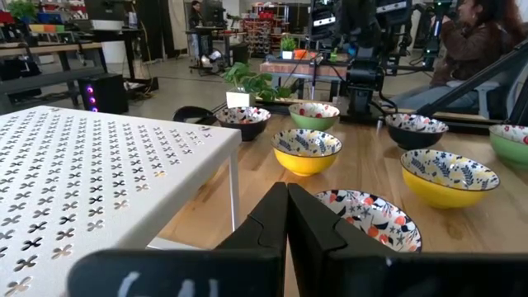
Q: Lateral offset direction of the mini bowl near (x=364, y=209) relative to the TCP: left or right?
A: Right.
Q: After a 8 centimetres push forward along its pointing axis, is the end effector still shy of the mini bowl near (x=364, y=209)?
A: Yes.
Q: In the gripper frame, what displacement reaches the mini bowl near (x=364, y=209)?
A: 10.5 centimetres right, 11.7 centimetres down, 17.6 centimetres forward.
